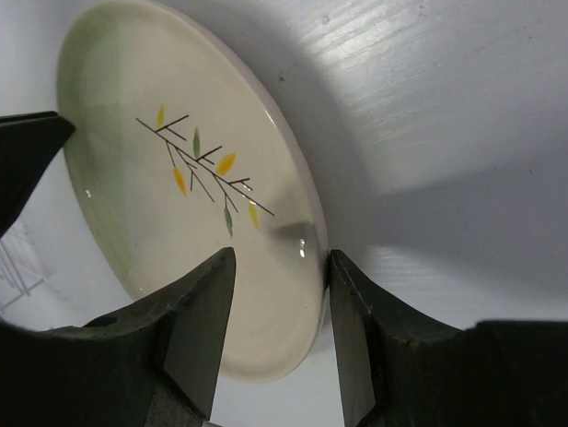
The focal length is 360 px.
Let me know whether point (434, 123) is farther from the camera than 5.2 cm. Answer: Yes.
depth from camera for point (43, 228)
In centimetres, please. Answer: 37.3 cm.
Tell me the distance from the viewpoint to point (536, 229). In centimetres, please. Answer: 11.6 cm.
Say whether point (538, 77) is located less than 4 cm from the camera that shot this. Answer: No.
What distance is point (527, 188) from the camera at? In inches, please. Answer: 4.4 in.
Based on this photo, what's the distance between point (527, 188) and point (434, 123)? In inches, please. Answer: 1.4 in.
